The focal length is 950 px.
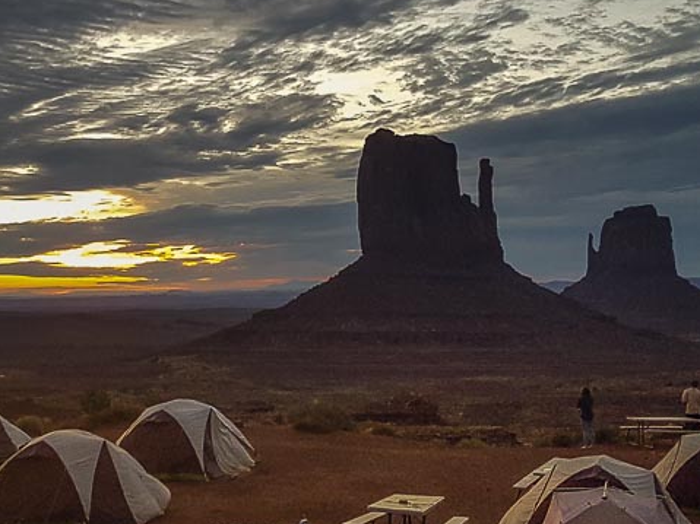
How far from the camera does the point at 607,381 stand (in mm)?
58414

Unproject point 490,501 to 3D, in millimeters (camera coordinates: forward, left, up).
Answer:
(18816, -2686, -4605)

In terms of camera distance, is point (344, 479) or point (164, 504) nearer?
point (164, 504)

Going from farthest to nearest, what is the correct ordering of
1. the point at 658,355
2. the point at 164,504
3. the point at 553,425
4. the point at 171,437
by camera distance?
the point at 658,355, the point at 553,425, the point at 171,437, the point at 164,504

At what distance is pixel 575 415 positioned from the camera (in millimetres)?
40065

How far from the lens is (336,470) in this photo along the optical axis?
22.7 metres

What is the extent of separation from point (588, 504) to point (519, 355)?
69.8m

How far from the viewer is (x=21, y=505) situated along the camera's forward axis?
15947 millimetres

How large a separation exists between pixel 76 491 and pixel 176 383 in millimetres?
43797

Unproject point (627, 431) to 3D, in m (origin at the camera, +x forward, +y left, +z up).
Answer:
(27.88, -7.89, -4.81)

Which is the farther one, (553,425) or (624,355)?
(624,355)

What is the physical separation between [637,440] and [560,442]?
2.10 metres

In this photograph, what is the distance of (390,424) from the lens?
3449 cm

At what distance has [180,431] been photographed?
2141 cm

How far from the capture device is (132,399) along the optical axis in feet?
135

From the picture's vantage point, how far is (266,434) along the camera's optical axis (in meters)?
29.3

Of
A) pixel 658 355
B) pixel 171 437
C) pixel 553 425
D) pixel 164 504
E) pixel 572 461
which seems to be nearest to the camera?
pixel 572 461

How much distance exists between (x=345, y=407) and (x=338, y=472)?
19934mm

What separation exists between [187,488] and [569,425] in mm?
19565

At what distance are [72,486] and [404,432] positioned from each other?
1634cm

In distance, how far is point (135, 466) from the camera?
17.2 meters

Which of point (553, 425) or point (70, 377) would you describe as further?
point (70, 377)

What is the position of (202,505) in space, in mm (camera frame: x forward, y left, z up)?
(18620, 2878, -4720)
